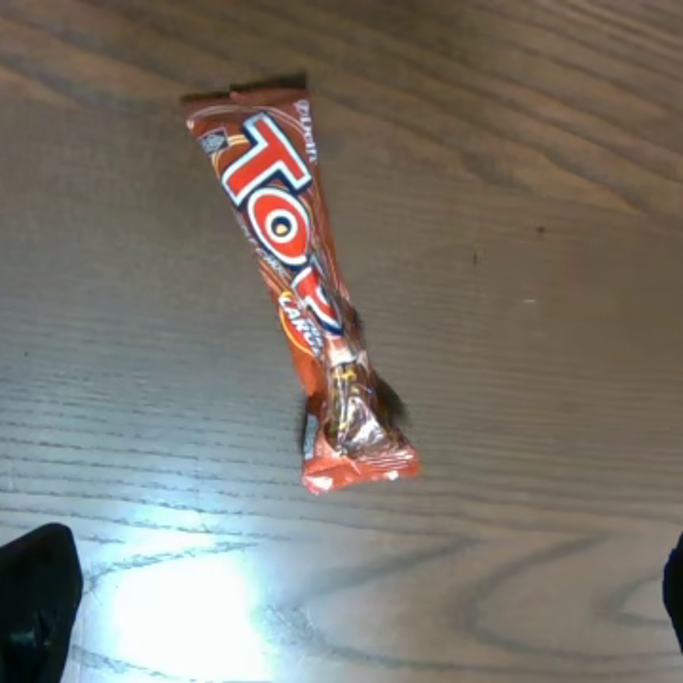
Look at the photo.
> what's the forward distance to the orange chocolate bar from the fingertips along the gripper's pointing direction
In metres, please.
0.156 m
> Can you confirm the jaws are lined up with the orange chocolate bar to within 0.02 m?
nope
